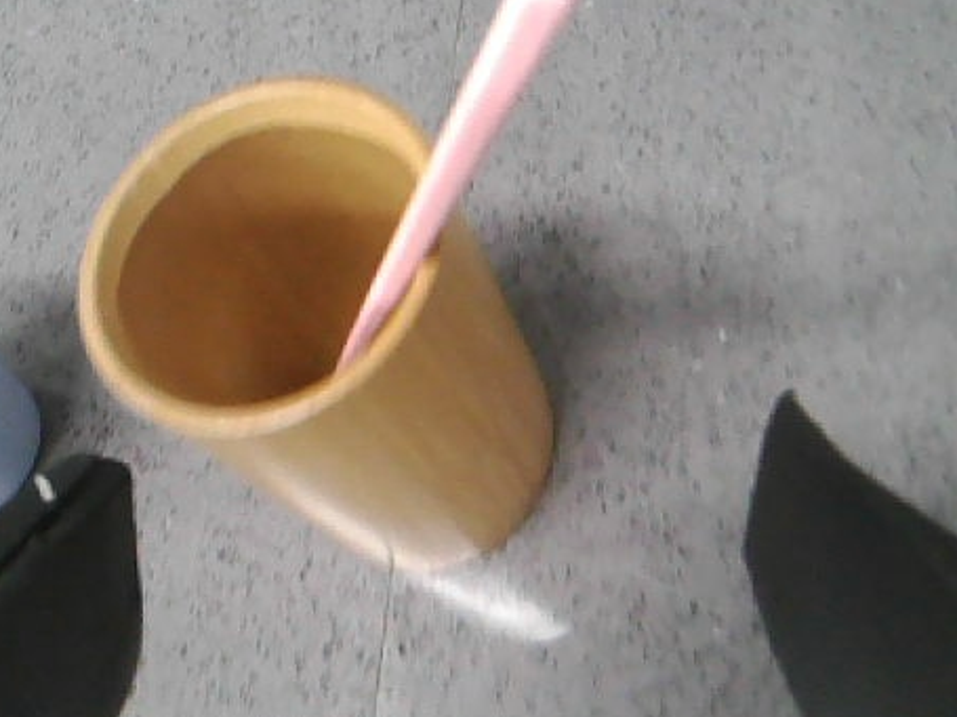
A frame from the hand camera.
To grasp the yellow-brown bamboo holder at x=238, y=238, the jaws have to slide left.
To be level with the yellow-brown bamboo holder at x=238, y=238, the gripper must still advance 5.7 inches.
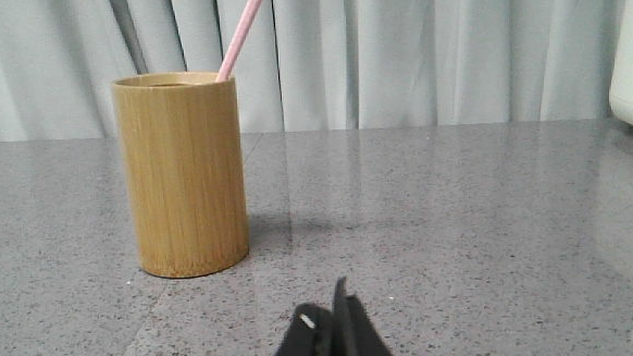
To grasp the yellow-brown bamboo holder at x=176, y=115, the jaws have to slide left.
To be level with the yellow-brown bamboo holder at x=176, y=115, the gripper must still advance 9.0 inches.
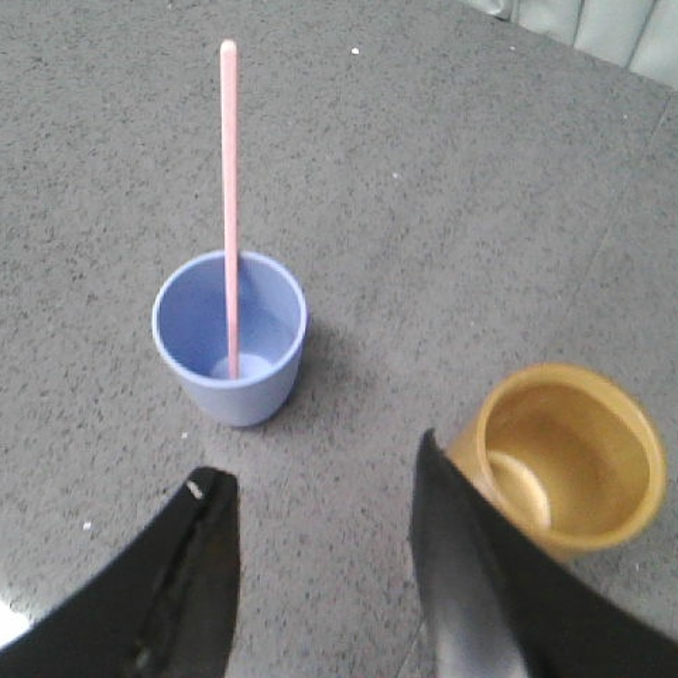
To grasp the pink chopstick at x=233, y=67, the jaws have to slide left.
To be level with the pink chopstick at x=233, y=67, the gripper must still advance 7.3 inches.
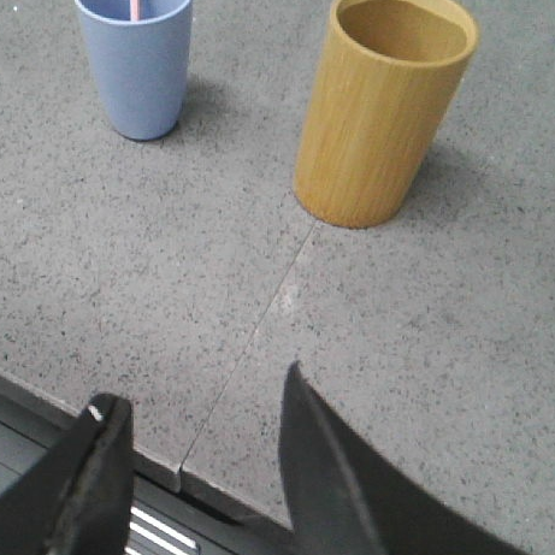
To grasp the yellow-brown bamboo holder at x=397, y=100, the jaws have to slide right.
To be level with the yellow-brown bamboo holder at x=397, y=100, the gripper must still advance 9.3 inches.
